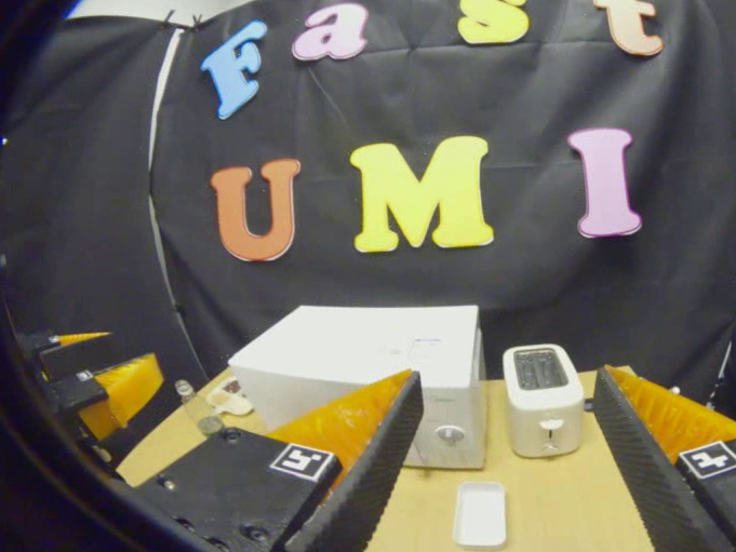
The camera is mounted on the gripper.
> nearer the camera? the microwave at (361, 358) or the point at (696, 332)
the microwave at (361, 358)
> Order the divided snack plate at (231, 402) and the white toaster at (543, 398) by distance to the camera: which is closest?
the white toaster
> Report the depth value at the point at (709, 19). (Unit: cm)
32.6 centimeters
> Guess how far the point at (614, 283) is from the lens. (Unit: cm)
70.3 centimeters
> what depth is the point at (390, 355) at
(Unit: cm)
52.5 centimeters
> Along the optical axis, what's the offset from the point at (596, 270) to the point at (362, 287), in cm?
21.7 centimeters
> How far does the camera sit from the point at (696, 136), in cm?
50.5 centimeters
> Calculate the distance from the white toaster at (543, 398) to the microwave at (361, 358). (Unit: cm)
28.6 centimeters
